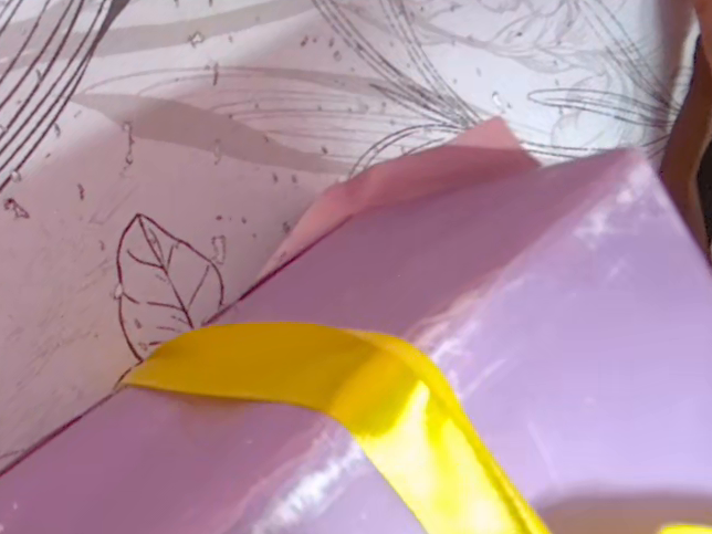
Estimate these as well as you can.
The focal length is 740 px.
point (192, 526) z distance from camera = 9 centimetres
point (610, 333) z distance from camera = 14 centimetres
point (241, 237) z distance from camera = 19 centimetres
point (89, 399) z distance from camera = 16 centimetres
point (462, 306) z distance from camera = 13 centimetres
point (705, 489) z distance from camera = 15 centimetres
point (248, 147) distance from viewpoint = 20 centimetres
